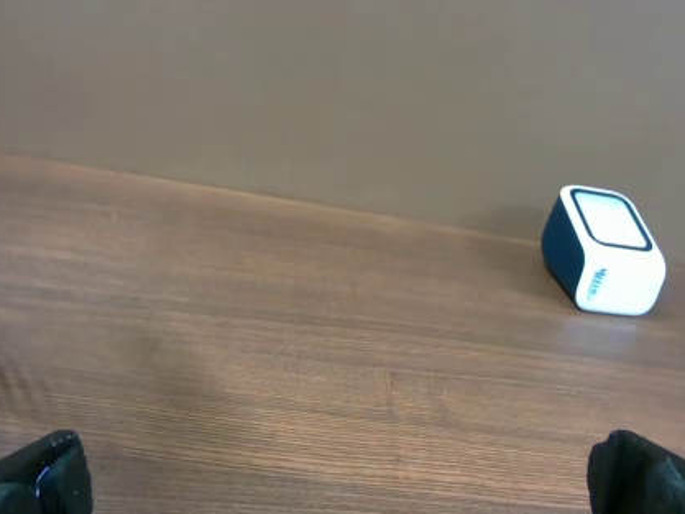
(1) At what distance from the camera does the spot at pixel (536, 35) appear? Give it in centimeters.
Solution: 54.0 centimeters
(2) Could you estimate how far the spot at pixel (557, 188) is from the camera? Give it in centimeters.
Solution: 62.1 centimeters
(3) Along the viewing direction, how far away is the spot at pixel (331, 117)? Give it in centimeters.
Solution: 57.9 centimeters
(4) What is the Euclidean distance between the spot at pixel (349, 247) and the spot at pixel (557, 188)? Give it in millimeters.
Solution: 266 millimeters
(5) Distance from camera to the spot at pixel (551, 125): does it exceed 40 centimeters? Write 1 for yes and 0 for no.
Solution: 1
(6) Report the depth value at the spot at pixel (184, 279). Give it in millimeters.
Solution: 442 millimeters
